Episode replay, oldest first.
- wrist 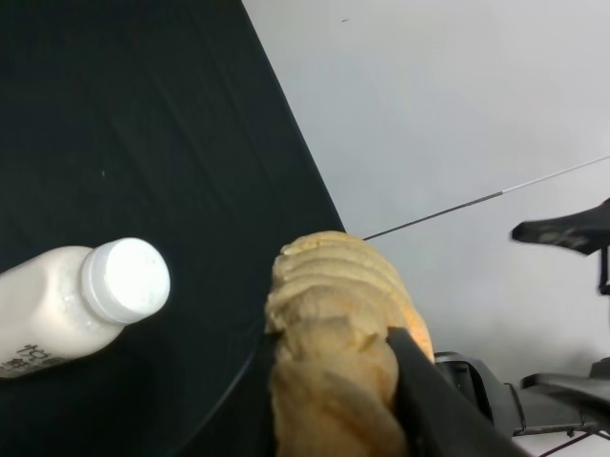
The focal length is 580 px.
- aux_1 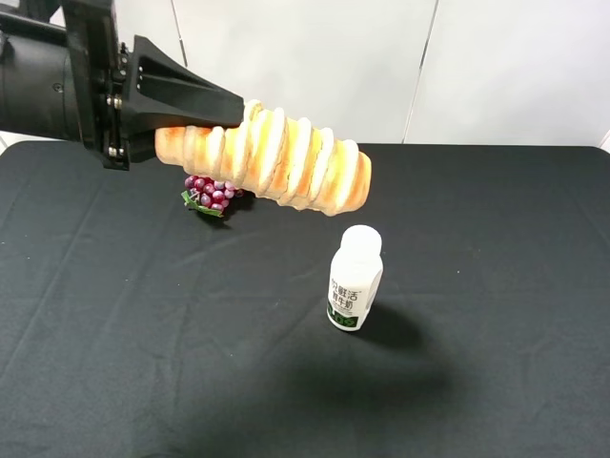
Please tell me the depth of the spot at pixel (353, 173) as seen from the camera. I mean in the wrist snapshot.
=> ~80.4 centimeters
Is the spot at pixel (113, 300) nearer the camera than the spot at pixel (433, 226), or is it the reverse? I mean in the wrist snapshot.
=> the spot at pixel (113, 300)
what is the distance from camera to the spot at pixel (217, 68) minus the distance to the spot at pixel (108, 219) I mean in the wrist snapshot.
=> ~22.4 centimeters
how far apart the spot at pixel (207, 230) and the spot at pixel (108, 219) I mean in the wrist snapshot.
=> ~11.9 centimeters
